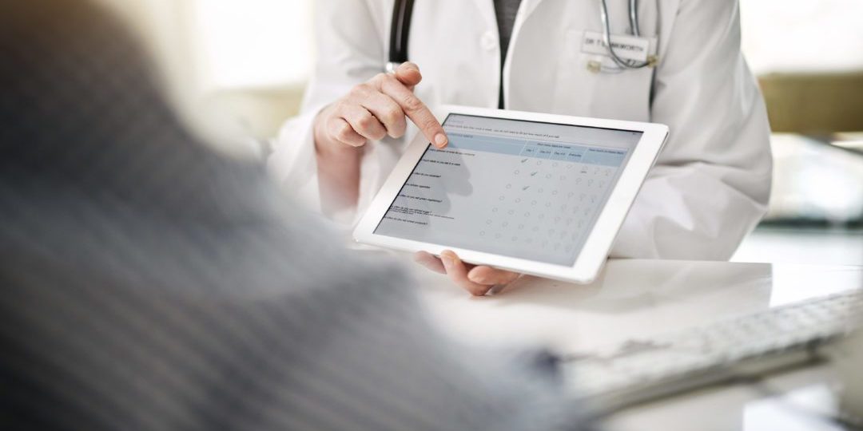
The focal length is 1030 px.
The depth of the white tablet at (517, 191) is 87.8 cm.
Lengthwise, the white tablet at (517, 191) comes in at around 24.4 cm.
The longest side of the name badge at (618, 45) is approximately 7.4 cm.
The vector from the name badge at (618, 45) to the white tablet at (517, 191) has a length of 32.4 cm.
